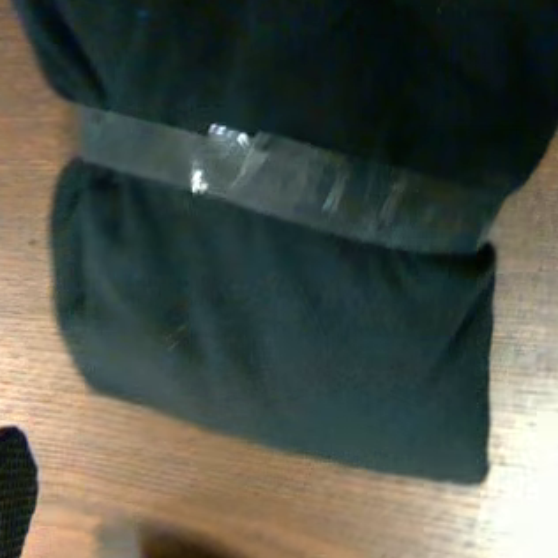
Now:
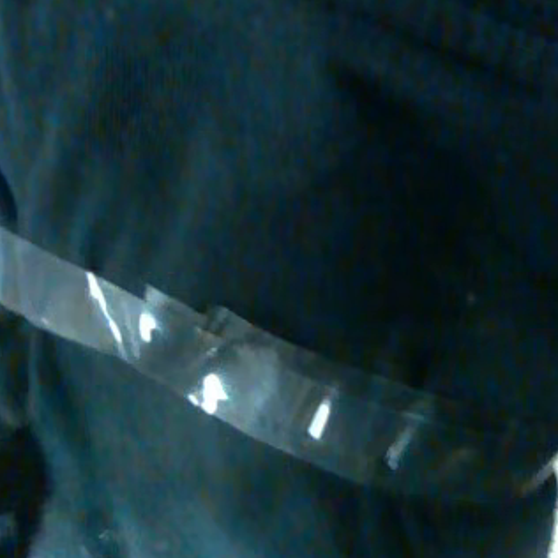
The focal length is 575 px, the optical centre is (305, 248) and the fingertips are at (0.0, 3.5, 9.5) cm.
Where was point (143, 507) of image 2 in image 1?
[212, 296]
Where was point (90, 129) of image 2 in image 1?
[171, 16]
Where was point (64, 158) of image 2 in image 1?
[151, 39]
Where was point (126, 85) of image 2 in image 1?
out of view
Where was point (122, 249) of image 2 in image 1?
[191, 104]
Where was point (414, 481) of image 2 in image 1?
[401, 235]
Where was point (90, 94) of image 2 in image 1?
out of view
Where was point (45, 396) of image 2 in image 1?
[135, 227]
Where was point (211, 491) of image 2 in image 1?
[262, 271]
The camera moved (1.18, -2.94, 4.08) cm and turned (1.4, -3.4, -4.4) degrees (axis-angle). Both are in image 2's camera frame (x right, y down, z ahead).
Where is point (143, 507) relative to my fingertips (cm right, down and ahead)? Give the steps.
Same point in image 1: (212, 296)
Lens distortion: small
Without the rotation = (212, 296) rotated by (-1.4, 3.4, 4.4) degrees = (243, 304)
Disparity in y = 304 - 507 = -203 px
Pixels from centre = 304 - 248 = 56 px
Depth = (focal length · move down - pixels from centre · move ahead) / disparity = (575 · (-2.94) - 56 · 4.08) / (-203) = (-1690.5 - 228.48) / (-203) = -1918.98 / (-203) = 9.5 cm
Right of the camera = (x - centre x) · depth / focal length = (143 - 305) · 9.5 / 575 = -2.7 cm
Down from the camera = (y - centre y) · depth / focal length = (507 - 248) · 9.5 / 575 = 4.3 cm
Offset = (right, down, depth) - fingertips = (-2.7, 4.3, 9.5) - (0.0, 3.5, 9.5) = (-2.7, 0.8, 0.0) cm
Between the fingers? maybe
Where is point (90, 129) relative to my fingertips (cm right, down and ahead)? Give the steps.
Same point in image 1: (171, 16)
Lens distortion: small
Without the rotation = (171, 16) rotated by (-1.4, 3.4, 4.4) degrees = (225, 27)
Disparity in x = 225 - 90 = 135 px
Pixels from centre = 225 - 305 = -80 px
Depth = (focal length · move right - pixels from centre · move ahead) / disparity = (575 · 1.18 - (-80) · 4.08) / 135 = (678.5 - (-326.4)) / 135 = 1004.9 / 135 = 7.4 cm
Right of the camera = (x - centre x) · depth / focal length = (90 - 305) · 7.4 / 575 = -2.8 cm
Down from the camera = (y - centre y) · depth / focal length = (129 - 248) · 7.4 / 575 = -1.5 cm
Offset = (right, down, depth) - fingertips = (-2.8, -1.5, 7.4) - (0.0, 3.5, 9.5) = (-2.8, -5.0, -2.1) cm
Between the fingers? no
